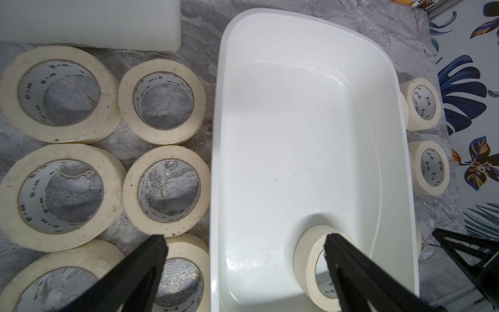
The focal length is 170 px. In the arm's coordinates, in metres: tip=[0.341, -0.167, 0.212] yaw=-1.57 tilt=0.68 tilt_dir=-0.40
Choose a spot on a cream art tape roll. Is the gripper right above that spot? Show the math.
Cream art tape roll: at (45, 64)
Going straight down, the gripper lands at: (216, 208)
Gap right in the picture ≈ -0.207 m
Gap up in the picture ≈ 0.162 m
Picture right, in the arm's axes = (cos(yaw), sin(yaw)) = (cos(-1.57), sin(-1.57)) = (0.001, -1.000)
Picture up, in the arm's axes = (-sin(yaw), cos(yaw)) = (1.000, 0.001)
Move = gap right · picture right + gap up · picture up = -0.207 · (0.001, -1.000) + 0.162 · (1.000, 0.001) = (0.162, 0.207) m
Goal = tip + move = (0.341, -0.167) + (0.162, 0.207) = (0.503, 0.040) m
Distance to move = √(0.162² + 0.207²) = 0.263 m
Lined up (within 0.02 m)? 0.263 ≥ 0.02, so no
